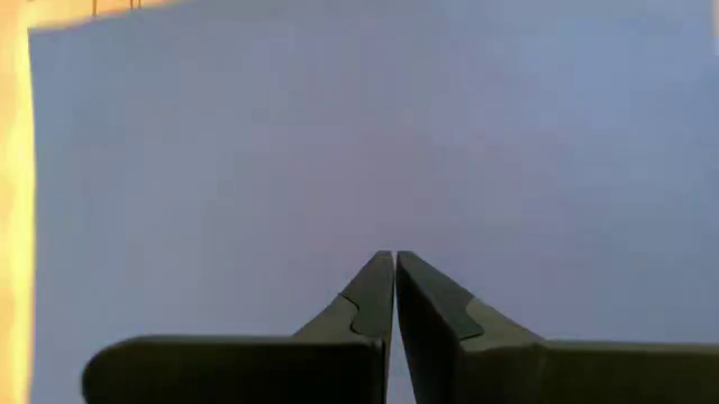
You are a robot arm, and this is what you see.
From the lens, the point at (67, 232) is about 0.19 m away.
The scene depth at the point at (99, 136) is 0.19 m.
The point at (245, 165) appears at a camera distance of 0.17 m.
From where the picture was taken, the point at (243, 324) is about 0.17 m away.
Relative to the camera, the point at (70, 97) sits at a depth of 0.19 m.
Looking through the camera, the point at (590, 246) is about 0.14 m away.
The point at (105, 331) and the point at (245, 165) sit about 0.11 m from each other.
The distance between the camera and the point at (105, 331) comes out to 0.18 m.
